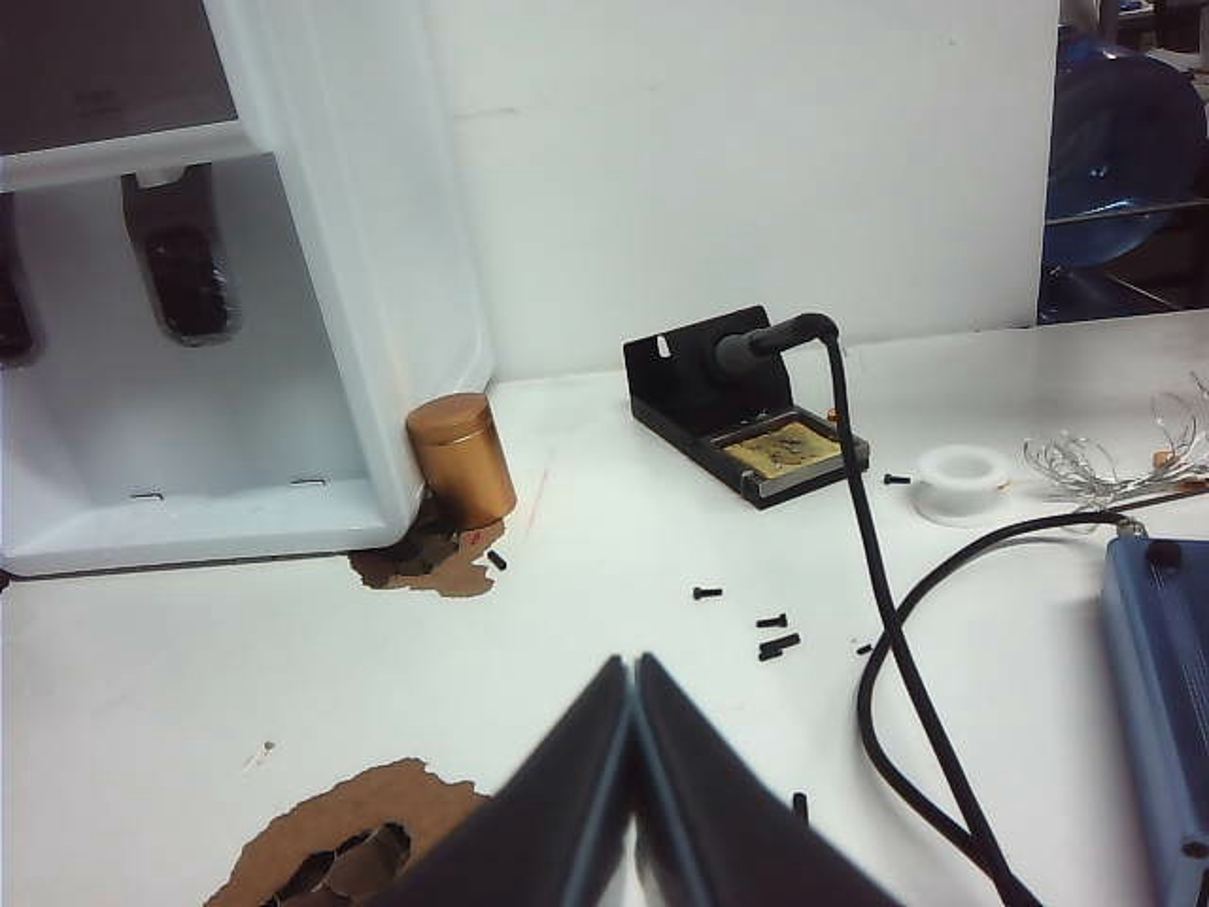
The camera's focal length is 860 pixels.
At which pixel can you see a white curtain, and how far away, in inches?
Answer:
no white curtain in view
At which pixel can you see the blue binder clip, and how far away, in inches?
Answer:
not in view
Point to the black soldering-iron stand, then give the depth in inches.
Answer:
<747, 405>, 21.1 inches
